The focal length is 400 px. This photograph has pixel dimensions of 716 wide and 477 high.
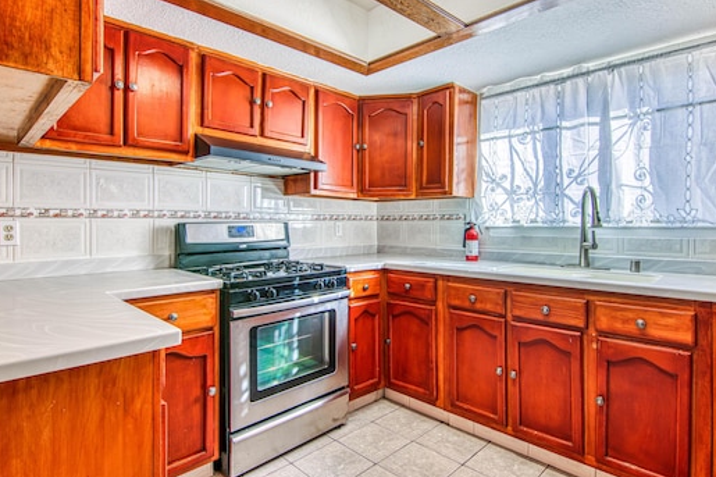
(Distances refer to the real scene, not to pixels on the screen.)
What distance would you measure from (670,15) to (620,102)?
51 cm

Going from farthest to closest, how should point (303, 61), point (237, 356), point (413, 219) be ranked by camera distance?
point (413, 219), point (303, 61), point (237, 356)

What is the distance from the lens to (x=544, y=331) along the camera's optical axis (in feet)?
6.65

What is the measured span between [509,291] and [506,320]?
16 cm

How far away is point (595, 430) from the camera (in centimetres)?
189

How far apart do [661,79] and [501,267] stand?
1.30 metres

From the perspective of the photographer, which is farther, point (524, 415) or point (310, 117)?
point (310, 117)

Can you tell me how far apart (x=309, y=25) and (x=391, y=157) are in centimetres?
113

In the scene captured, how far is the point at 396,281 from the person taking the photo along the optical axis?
2653 mm

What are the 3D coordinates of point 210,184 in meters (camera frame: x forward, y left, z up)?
(2.44, 0.91, 0.34)

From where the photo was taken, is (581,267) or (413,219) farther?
(413,219)

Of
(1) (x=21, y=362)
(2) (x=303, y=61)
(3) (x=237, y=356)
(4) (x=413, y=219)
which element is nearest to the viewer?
(1) (x=21, y=362)

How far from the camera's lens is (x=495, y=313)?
219 cm

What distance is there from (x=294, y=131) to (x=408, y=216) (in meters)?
1.22

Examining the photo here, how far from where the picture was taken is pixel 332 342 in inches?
92.1

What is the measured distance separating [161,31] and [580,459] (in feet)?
9.46

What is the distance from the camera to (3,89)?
3.20 feet

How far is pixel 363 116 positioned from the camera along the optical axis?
3.01 metres

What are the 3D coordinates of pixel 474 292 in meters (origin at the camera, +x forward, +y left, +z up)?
(2.27, -0.65, -0.30)

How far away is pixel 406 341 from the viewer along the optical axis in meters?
2.63

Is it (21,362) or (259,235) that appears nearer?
(21,362)

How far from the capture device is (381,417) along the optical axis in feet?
8.24

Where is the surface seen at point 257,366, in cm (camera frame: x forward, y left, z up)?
(200, 50, -63)
